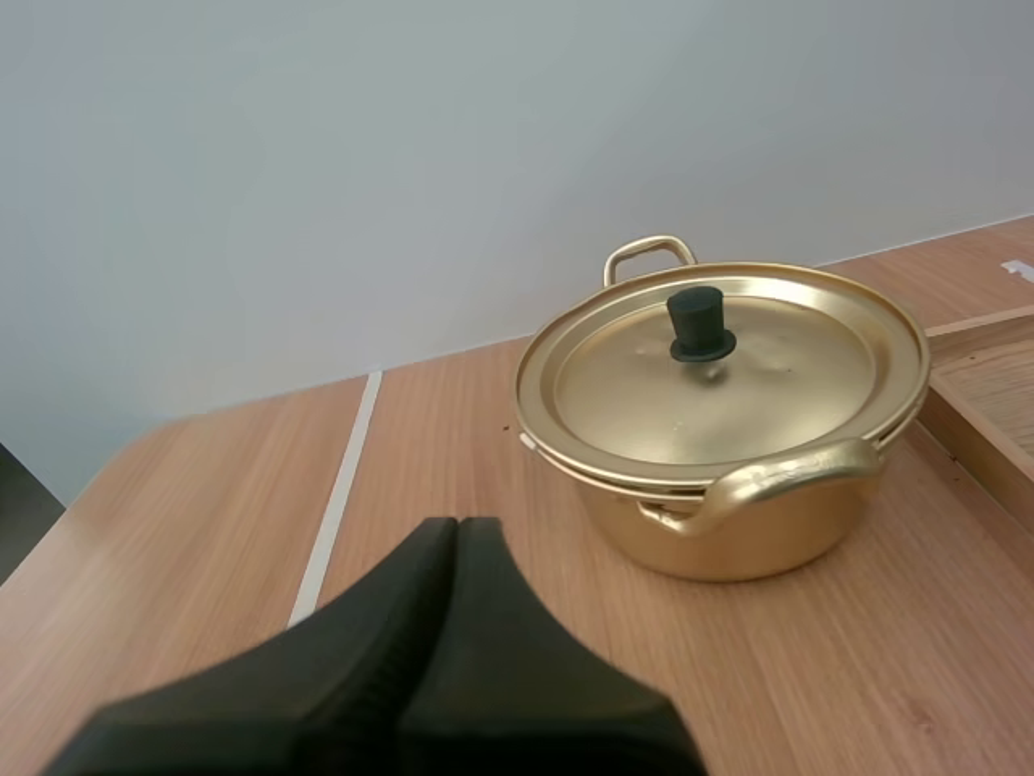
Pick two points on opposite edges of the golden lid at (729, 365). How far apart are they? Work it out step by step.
Actual size ~ 16.7 cm
Endpoints: (520, 421), (911, 318)
Size in pixels = sqrt((911 - 520)**2 + (421 - 318)**2) = 404 px
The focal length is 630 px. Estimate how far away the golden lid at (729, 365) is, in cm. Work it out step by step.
Distance = focal length * actual size / size in pixels = 630 * 16.7 / 404 = 26.0 cm
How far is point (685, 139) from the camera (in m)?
0.417
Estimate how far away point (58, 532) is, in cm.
42.3
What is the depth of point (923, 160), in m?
0.431
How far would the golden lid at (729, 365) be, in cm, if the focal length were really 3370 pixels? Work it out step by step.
Distance = focal length * actual size / size in pixels = 3370 * 16.7 / 404 = 139.3 cm
